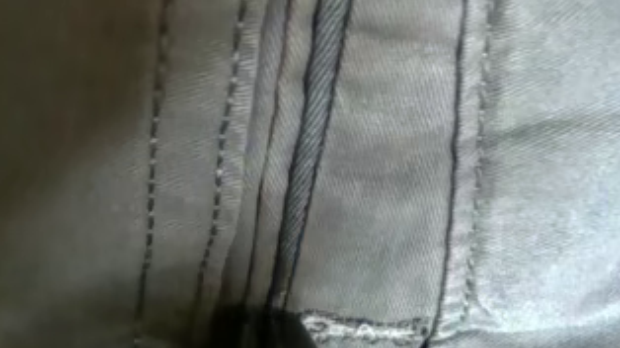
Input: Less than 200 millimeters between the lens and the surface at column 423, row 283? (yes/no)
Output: Yes.
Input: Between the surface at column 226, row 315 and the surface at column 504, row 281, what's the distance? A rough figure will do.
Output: Roughly 40 millimeters.
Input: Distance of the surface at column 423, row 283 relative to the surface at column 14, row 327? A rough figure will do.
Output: Roughly 58 millimeters.
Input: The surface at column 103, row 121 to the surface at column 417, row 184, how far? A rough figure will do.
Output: Roughly 43 millimeters.
